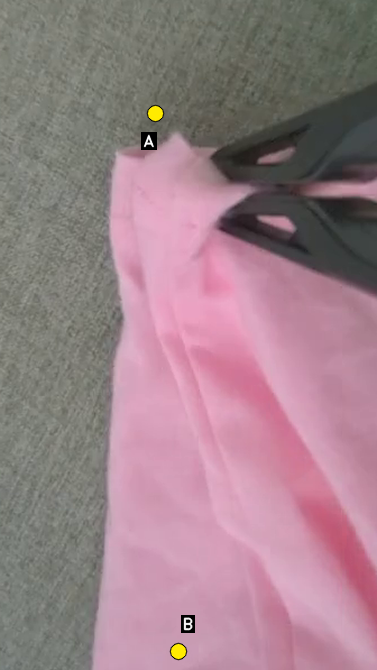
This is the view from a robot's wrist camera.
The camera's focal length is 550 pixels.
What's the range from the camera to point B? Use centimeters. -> 14.5 centimeters.
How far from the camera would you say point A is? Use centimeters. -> 12.5 centimeters.
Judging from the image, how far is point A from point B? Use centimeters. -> 12.4 centimeters.
